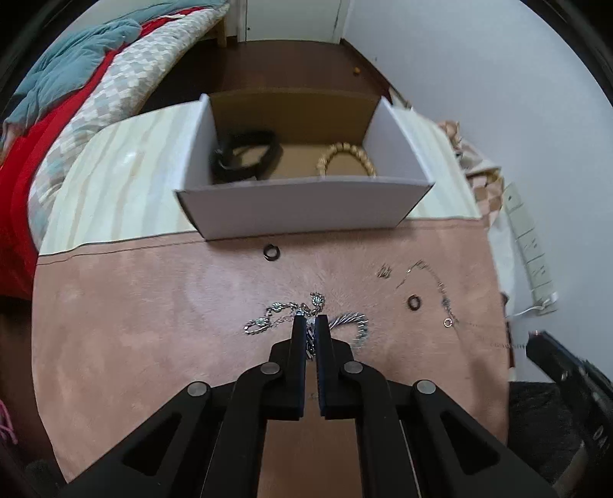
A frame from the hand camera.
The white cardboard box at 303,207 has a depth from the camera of 0.163 m.
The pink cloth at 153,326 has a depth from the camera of 0.154 m.
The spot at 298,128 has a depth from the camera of 0.220 m.
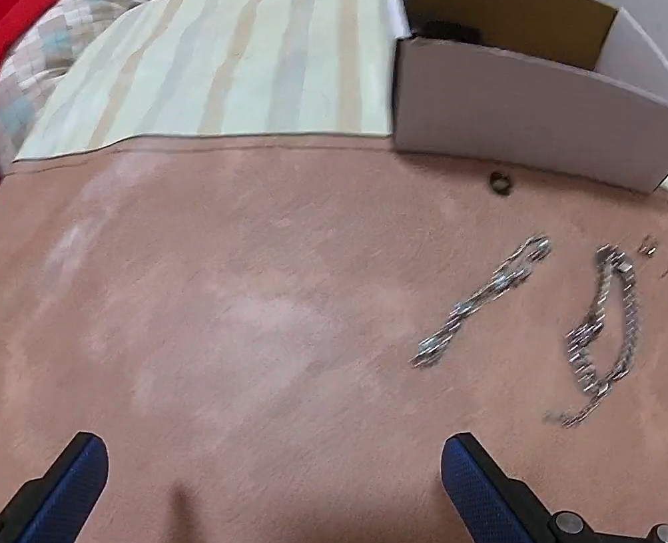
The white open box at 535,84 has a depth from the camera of 0.156 m.
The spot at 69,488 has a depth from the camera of 0.071 m.
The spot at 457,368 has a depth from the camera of 0.158 m.
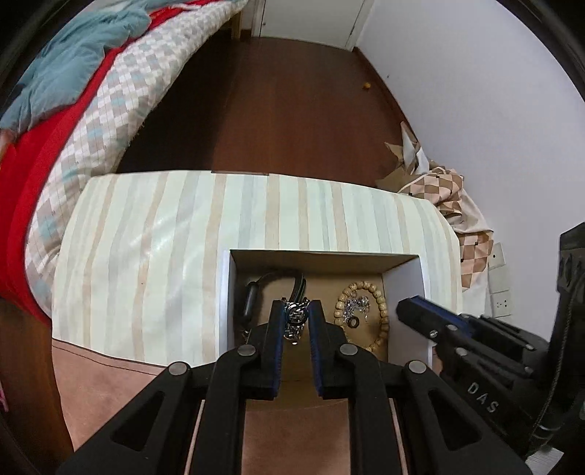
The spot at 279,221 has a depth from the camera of 0.250 m.
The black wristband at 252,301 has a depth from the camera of 0.186 m.
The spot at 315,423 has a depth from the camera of 0.185 m.
